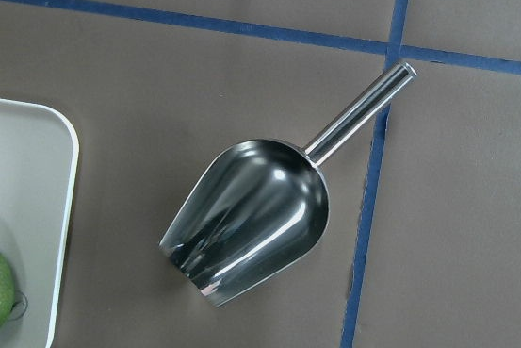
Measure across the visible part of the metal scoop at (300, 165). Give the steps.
True size ≈ 23.4 cm
Edge pixels: (189, 277), (403, 63)
Size in pixels = √((403 - 189)² + (277 - 63)²) = 303 px
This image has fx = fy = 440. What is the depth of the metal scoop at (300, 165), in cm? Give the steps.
Distance = focal length × true size / size in pixels = 440 × 23.4 / 303 = 34.0 cm
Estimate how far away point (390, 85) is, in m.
0.301
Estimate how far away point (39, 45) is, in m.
0.363
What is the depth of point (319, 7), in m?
0.355
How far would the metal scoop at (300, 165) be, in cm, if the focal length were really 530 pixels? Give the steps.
Distance = focal length × true size / size in pixels = 530 × 23.4 / 303 = 40.9 cm
